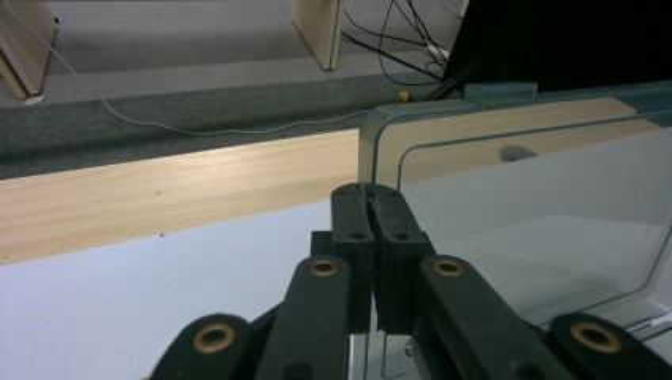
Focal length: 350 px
1. What's the z-distance of pixel (346, 151) from the camera? Tell me briefly.
0.347 meters.
2. Let me know the depth of pixel (130, 30). Tell me briefly.
I'd estimate 1.688 meters.
3. Camera-wise, pixel (656, 271) or pixel (435, 140), which is closer? Tell me briefly.
Pixel (435, 140).
4. Tell me how far into the scene pixel (423, 295) sits, measured from the camera. Tell me briefly.
Somewhere near 0.068 meters.
5. Any idea how far pixel (130, 30) is from pixel (205, 284)? Tell me briefly.
roughly 1.940 meters
